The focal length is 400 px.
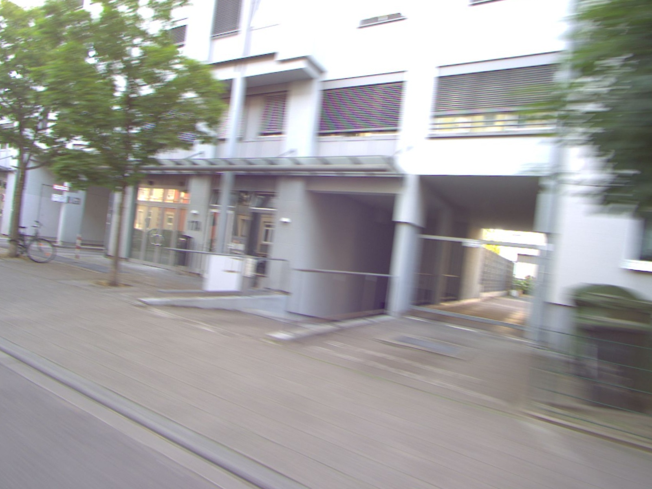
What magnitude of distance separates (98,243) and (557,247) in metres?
24.6

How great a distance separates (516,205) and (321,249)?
623 cm

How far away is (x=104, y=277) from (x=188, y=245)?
3120 mm

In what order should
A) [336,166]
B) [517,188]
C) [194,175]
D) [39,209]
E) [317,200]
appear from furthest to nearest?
1. [39,209]
2. [194,175]
3. [317,200]
4. [336,166]
5. [517,188]

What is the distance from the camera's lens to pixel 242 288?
32.9 feet

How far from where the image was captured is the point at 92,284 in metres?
9.22

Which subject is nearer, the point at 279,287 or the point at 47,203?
the point at 279,287

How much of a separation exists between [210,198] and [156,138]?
507 cm

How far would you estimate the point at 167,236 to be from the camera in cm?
1511

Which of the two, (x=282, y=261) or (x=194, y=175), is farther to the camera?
(x=194, y=175)

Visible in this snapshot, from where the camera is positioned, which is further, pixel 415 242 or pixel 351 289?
pixel 351 289

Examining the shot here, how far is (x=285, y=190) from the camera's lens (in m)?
12.0

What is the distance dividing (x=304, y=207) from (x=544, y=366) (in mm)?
7271

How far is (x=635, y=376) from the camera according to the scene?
412cm

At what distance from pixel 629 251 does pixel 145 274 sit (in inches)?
504

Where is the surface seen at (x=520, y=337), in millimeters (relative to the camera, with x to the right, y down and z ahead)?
(4736, 2188, 9818)

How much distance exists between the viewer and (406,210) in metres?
10.3

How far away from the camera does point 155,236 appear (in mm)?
15350

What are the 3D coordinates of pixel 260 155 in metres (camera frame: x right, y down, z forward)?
(-2.09, -2.71, 12.80)

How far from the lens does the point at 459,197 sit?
12.5 m

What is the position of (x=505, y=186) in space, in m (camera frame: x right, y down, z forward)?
(4.50, -1.41, 10.19)

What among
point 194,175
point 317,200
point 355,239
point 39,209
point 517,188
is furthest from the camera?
point 39,209

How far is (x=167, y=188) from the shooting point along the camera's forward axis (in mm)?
15254
